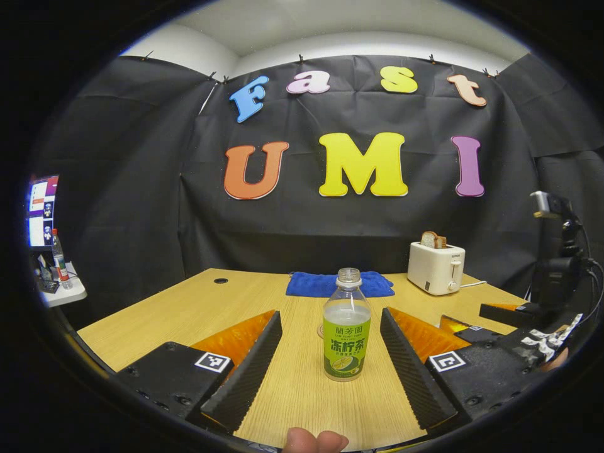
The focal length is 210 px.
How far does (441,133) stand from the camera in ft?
1.975

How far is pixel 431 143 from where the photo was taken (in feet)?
2.032

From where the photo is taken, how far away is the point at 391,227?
673 millimetres

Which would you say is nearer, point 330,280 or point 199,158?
point 330,280

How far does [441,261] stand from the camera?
43.1 cm

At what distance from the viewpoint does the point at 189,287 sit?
0.554m

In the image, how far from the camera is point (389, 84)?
2.175ft

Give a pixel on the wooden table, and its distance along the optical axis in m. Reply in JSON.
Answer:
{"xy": [180, 315], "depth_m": 0.371}

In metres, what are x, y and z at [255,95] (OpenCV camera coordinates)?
(-0.283, -0.785, 0.830)

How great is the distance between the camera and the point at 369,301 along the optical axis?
18.97 inches

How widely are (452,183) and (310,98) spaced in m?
0.756

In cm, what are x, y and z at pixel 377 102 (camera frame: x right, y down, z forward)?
(31.5, -64.1, 68.7)

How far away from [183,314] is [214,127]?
0.939m

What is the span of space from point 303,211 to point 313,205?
0.046 meters

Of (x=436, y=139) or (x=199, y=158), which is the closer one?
(x=436, y=139)

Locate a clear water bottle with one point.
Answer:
(346, 328)

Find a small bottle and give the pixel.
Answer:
(59, 258)

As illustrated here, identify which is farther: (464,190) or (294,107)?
(294,107)

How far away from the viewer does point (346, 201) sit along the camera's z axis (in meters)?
0.713

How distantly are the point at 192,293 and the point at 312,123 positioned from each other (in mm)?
849

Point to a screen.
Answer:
(43,211)
